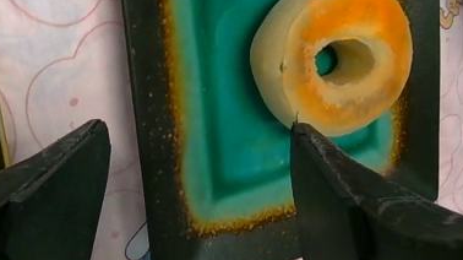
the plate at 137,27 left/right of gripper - Left.
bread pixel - 335,55
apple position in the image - No apple in this image.
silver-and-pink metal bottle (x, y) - Silver-and-pink metal bottle not visible.
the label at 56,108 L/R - Not in view.
